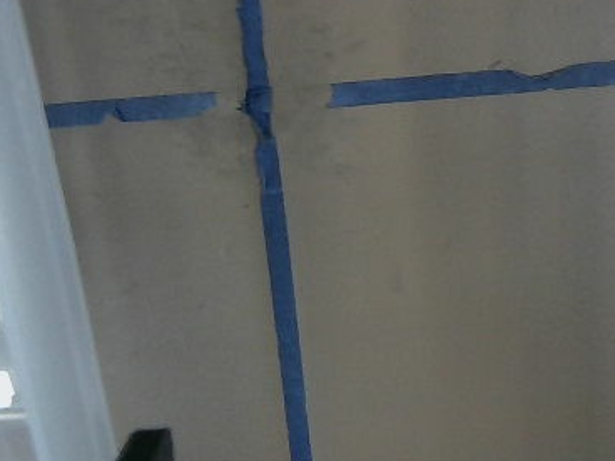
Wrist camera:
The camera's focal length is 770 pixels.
**Question:** whats closer to the camera pixel (169, 274) or pixel (79, 17)
A. pixel (79, 17) B. pixel (169, 274)
**Answer:** A. pixel (79, 17)

**Question:** Please tell me the depth of pixel (462, 30) as seen from the camera.
A. 15 cm B. 29 cm
**Answer:** B. 29 cm

**Question:** Any idea how far pixel (462, 30) is from pixel (127, 405)?
A. 13 cm B. 7 cm C. 4 cm D. 23 cm
**Answer:** D. 23 cm

**Question:** Which is at less depth: pixel (127, 405) or pixel (564, 35)?
A. pixel (127, 405) B. pixel (564, 35)
**Answer:** B. pixel (564, 35)

**Question:** How far is pixel (209, 344) from me, looking through this camera?
A. 36 cm B. 193 cm C. 110 cm D. 63 cm
**Answer:** A. 36 cm

